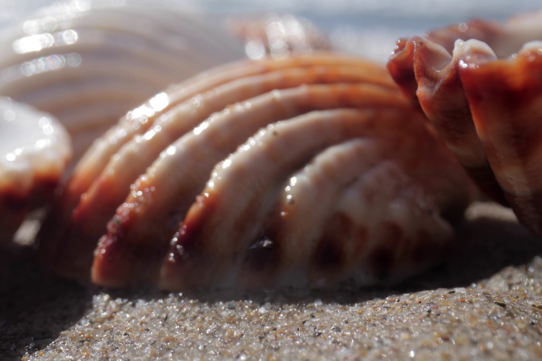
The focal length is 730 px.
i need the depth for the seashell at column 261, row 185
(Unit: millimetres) 48 millimetres
